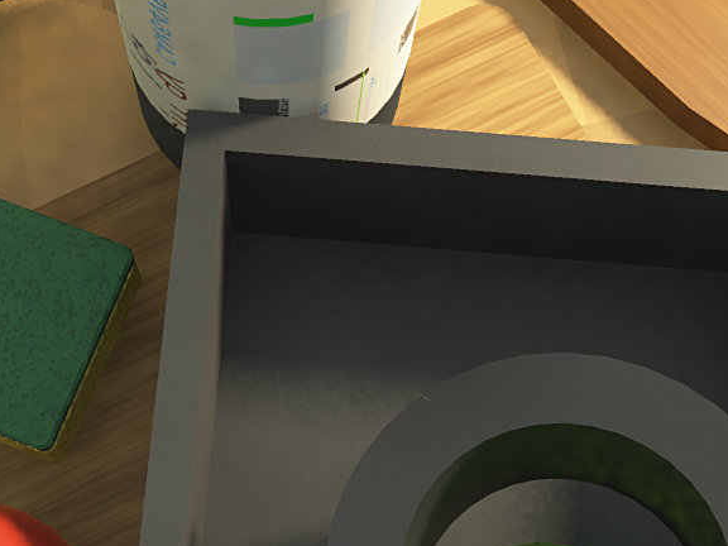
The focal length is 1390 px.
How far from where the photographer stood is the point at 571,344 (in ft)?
1.442

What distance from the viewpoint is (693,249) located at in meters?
0.430

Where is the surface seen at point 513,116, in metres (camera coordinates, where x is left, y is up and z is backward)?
(-0.050, 0.052, -0.463)

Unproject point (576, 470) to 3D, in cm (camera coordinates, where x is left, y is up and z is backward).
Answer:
(-5.7, -5.3, -37.4)

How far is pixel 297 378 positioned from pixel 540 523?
0.281ft

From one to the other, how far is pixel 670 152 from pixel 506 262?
80 mm

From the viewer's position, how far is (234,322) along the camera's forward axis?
43.5 centimetres

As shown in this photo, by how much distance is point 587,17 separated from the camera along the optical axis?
0.462m

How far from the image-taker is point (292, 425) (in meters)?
0.427

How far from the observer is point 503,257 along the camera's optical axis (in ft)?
1.464

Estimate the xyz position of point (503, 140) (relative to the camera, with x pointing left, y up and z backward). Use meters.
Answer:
(-0.038, 0.036, -0.380)

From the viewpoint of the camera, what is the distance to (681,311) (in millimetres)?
445

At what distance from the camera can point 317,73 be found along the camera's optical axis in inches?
14.17

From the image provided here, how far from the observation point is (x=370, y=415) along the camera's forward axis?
0.429 m
